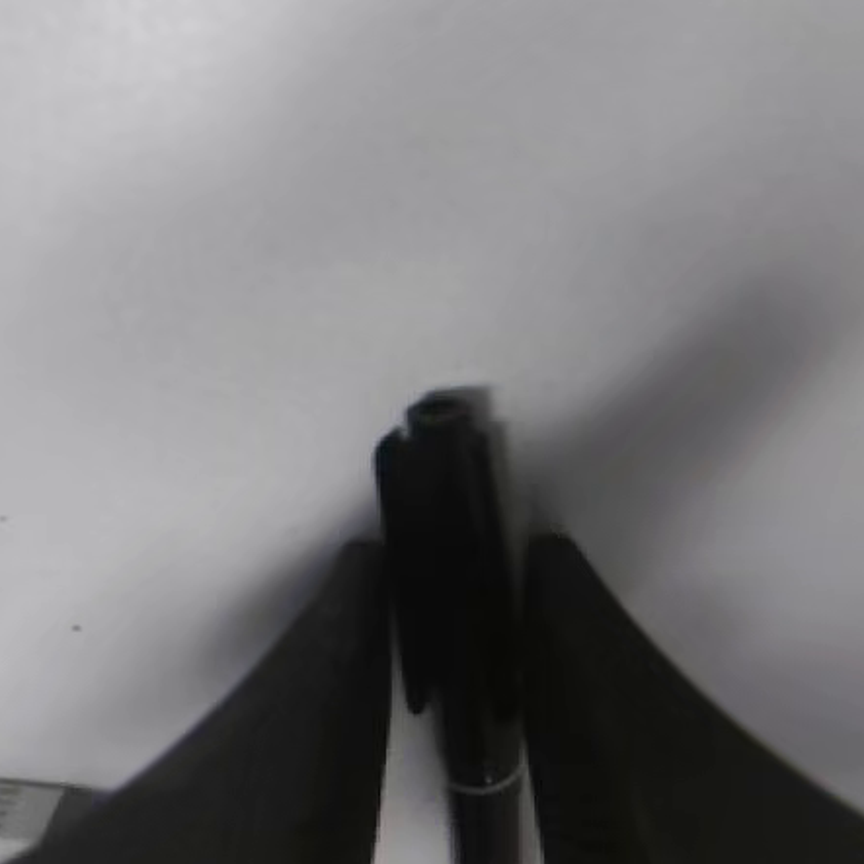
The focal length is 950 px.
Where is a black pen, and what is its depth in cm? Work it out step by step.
Pixel: (451, 578)
Opposite edges: (404, 667), (516, 650)
Size in pixels = √((516 - 404)² + (667 - 650)²) = 113 px
True size ≈ 1.4 cm
Depth = focal length · true size / size in pixels = 950 · 1.4 / 113 = 11.8 cm
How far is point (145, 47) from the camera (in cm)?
9.3
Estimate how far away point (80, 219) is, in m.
0.10
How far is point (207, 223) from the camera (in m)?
0.10
